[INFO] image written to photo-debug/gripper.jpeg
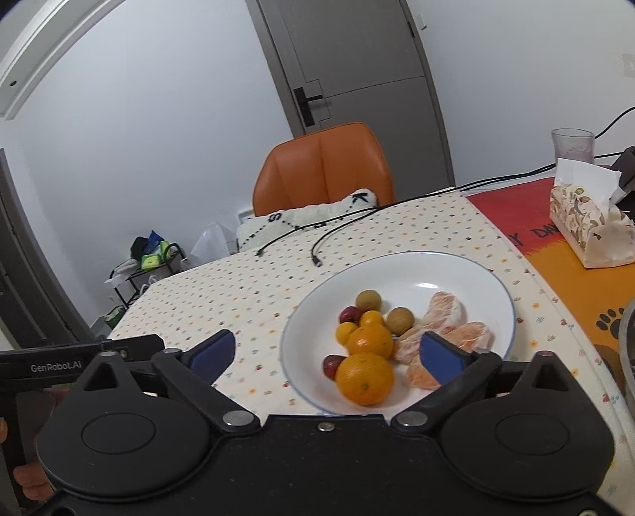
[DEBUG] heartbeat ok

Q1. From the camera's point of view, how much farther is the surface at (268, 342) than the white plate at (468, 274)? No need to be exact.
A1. Around 0.06 meters.

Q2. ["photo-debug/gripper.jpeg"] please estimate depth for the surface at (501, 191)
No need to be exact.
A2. Around 0.48 meters.

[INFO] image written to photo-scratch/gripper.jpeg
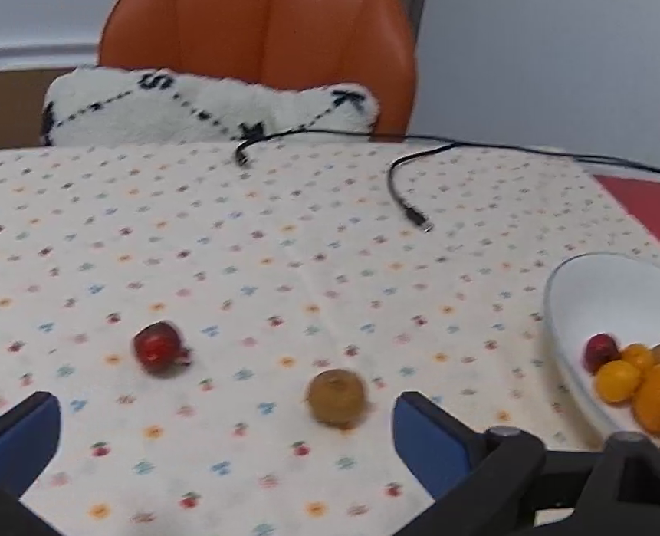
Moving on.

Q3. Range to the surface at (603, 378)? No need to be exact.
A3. Around 0.30 meters.

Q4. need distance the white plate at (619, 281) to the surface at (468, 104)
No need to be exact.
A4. Around 1.34 meters.

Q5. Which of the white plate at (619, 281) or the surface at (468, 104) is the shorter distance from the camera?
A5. The white plate at (619, 281).

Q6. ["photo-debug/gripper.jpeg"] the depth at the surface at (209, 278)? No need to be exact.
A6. Around 0.55 meters.

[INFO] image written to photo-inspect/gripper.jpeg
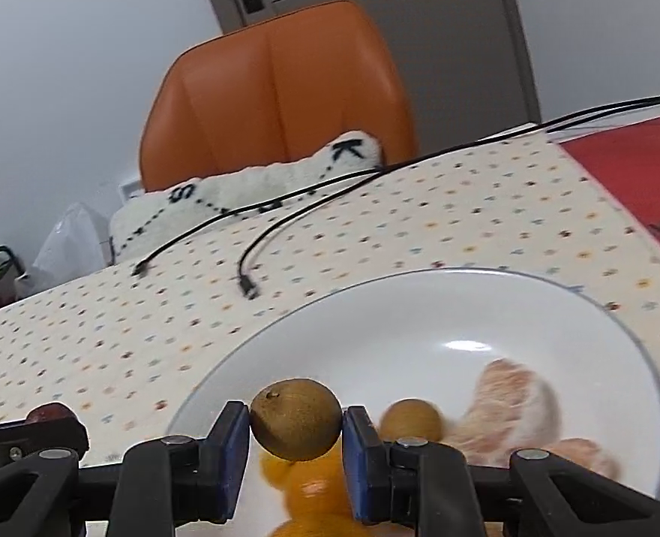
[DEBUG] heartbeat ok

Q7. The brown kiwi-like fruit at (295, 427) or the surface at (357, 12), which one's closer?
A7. The brown kiwi-like fruit at (295, 427).

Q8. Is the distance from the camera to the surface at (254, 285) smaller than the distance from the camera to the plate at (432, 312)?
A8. No.

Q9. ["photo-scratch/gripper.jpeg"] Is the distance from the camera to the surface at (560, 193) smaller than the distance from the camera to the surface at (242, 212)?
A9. No.

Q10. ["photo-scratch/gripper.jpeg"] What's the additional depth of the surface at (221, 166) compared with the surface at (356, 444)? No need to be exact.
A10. Around 0.21 meters.

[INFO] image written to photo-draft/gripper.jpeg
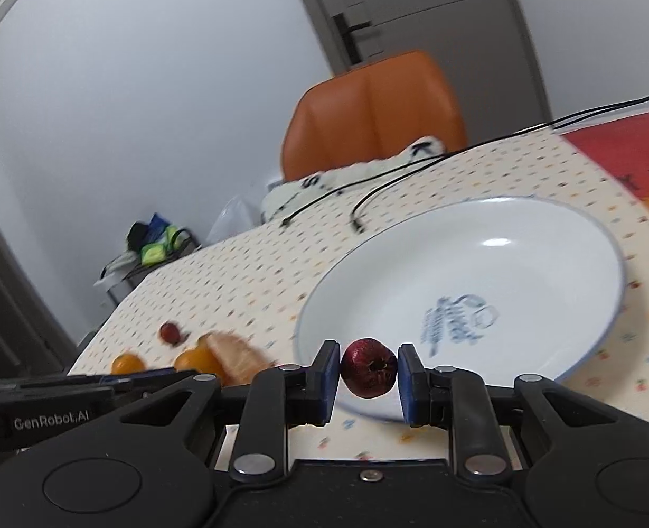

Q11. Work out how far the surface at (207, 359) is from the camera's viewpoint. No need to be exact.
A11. Around 0.29 meters.

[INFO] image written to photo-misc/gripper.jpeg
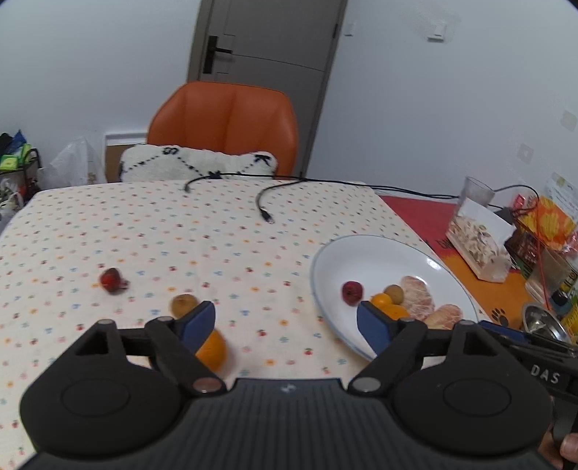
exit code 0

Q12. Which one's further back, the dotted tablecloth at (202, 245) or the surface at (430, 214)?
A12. The surface at (430, 214).

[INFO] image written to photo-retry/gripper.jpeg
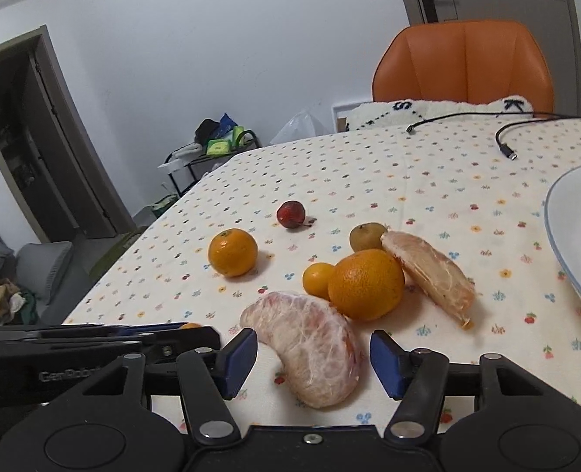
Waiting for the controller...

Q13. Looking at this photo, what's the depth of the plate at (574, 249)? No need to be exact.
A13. Around 0.14 meters.

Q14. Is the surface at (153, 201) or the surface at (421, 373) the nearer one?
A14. The surface at (421, 373).

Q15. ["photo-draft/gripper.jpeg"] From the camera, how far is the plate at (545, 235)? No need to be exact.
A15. Around 0.25 meters.

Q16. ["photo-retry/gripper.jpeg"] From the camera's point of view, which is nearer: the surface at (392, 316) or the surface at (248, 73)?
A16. The surface at (392, 316).

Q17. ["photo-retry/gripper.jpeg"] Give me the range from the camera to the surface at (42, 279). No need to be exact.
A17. Around 1.19 meters.

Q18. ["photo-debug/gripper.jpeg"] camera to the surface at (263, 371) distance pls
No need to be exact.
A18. Around 0.29 meters.

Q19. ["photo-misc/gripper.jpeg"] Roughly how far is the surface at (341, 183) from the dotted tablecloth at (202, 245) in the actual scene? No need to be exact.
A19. Around 0.37 meters.

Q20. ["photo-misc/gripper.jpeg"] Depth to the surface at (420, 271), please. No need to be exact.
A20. Around 0.34 meters.

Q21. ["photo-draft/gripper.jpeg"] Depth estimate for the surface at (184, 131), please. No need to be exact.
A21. Around 1.81 meters.

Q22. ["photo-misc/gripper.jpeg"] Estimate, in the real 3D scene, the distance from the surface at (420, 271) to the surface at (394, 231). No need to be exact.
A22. Around 0.14 meters.

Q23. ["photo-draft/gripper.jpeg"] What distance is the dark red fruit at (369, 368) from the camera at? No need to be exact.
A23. Around 0.13 meters.

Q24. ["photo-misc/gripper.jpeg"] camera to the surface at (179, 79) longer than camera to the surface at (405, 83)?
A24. Yes.

